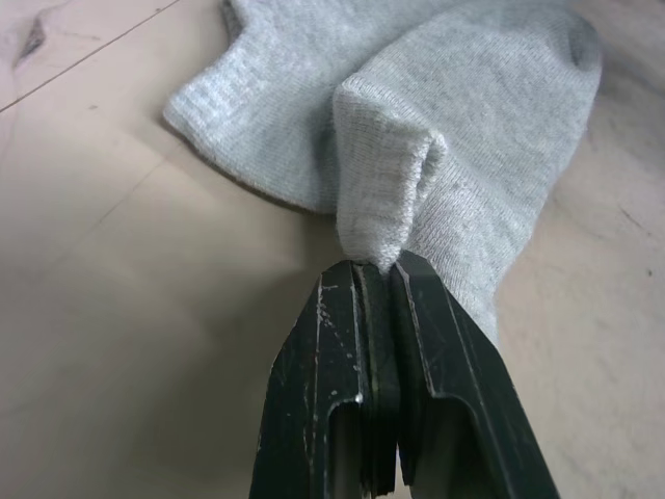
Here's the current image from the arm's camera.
What's the depth of the surface at 292,173 in this frame?
Answer:
Estimated at 11.6 cm.
Out of the surface at 45,424 and the surface at 568,399, which is closer in?
Answer:
Looks like the surface at 45,424.
How far does the surface at 256,135 lie from the point of view of this shot?
Answer:
Roughly 12.0 cm from the viewpoint.
Need depth of the surface at 286,246 from the camera.
Answer:
Around 10.7 cm.
Tell me the distance between the surface at 292,173 and the surface at 45,424.
Answer:
8.0 cm or so.
Checking: how far is the surface at 402,369 from my camera right now?
Answer:
It's roughly 6.3 cm from the lens.
